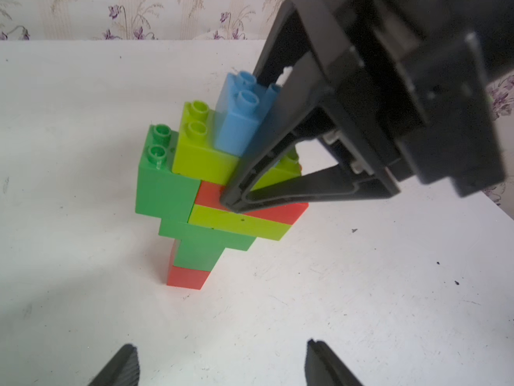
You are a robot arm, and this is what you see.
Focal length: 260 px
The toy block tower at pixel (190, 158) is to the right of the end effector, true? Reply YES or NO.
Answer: NO
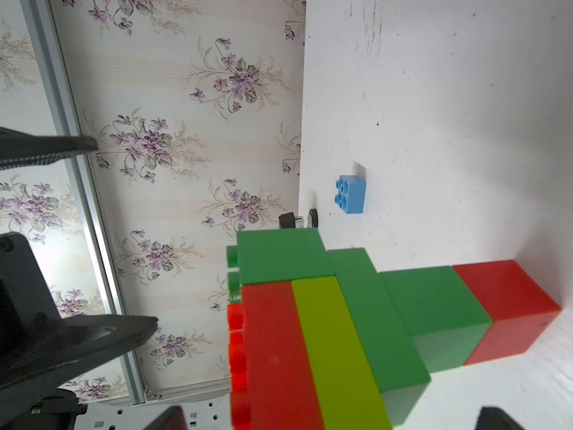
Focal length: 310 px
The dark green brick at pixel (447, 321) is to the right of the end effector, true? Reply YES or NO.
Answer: YES
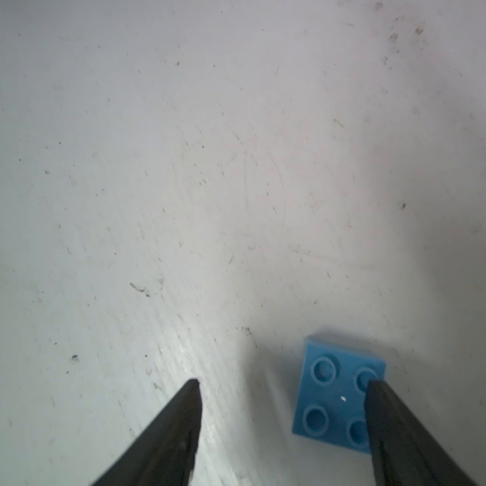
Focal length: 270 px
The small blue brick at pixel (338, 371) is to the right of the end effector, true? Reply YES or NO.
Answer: YES
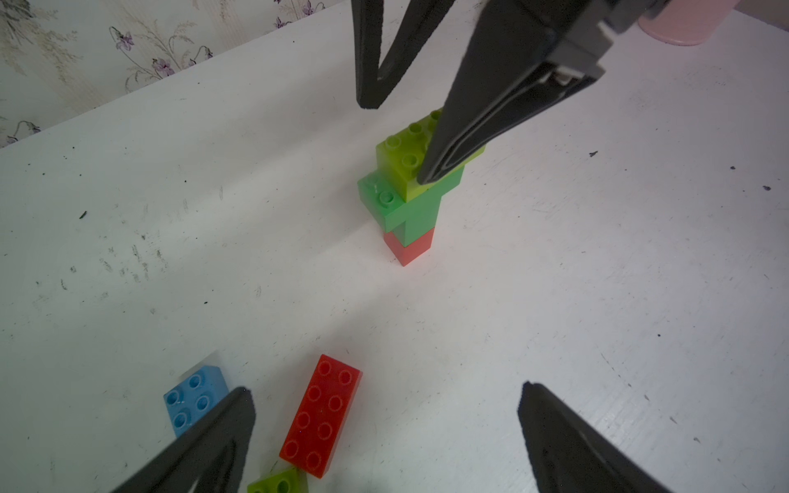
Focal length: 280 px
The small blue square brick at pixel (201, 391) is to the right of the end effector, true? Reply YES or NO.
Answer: NO
